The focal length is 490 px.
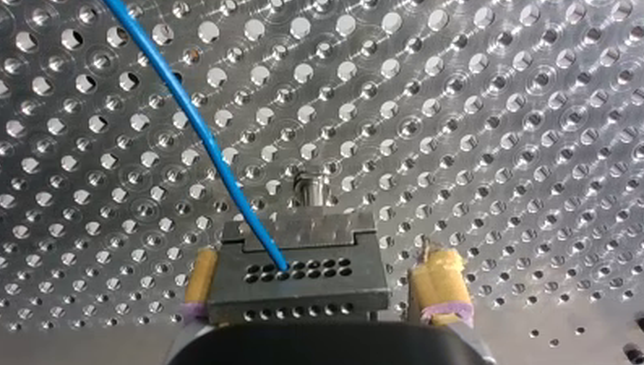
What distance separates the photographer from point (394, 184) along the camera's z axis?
0.255 meters

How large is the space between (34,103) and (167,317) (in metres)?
0.144

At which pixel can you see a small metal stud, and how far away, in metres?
[315, 187], 0.245 metres

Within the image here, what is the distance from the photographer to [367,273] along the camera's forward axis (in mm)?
130

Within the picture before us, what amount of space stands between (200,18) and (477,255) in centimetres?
19.3

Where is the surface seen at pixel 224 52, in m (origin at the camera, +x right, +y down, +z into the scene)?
(-0.043, -0.058, 0.219)

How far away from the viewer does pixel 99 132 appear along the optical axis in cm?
23.7

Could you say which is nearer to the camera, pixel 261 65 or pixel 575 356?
pixel 261 65

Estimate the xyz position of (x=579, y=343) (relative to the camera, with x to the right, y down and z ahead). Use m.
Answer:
(0.169, 0.105, 0.318)

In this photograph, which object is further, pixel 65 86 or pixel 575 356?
pixel 575 356

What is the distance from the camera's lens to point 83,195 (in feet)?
0.839

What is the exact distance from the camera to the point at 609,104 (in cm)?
23.5

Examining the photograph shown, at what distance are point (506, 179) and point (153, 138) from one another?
0.180m

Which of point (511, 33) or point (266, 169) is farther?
point (266, 169)

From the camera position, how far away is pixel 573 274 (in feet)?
0.949

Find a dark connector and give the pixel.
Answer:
(297, 284)

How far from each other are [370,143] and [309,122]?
33mm

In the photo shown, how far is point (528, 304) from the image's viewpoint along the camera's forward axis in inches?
11.83

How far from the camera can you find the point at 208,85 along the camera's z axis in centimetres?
22.7
